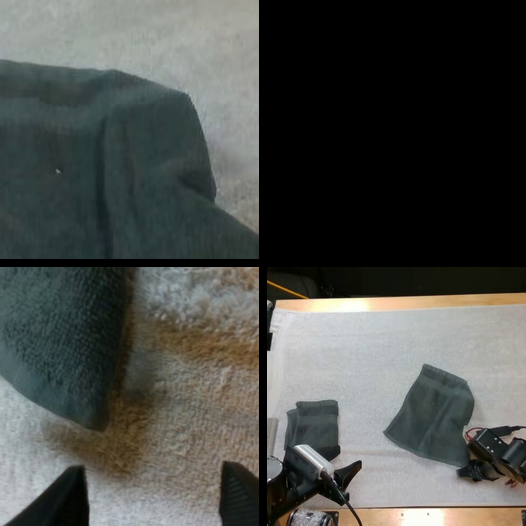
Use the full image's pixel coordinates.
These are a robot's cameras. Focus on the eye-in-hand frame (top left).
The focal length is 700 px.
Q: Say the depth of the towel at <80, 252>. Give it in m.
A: 0.434 m
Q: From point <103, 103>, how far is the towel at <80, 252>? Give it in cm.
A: 13.2 cm
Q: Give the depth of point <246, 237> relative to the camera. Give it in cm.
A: 47.7 cm
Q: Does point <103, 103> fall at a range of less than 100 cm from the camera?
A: yes
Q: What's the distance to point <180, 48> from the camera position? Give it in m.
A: 0.594 m
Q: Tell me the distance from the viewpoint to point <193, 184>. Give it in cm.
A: 49.4 cm
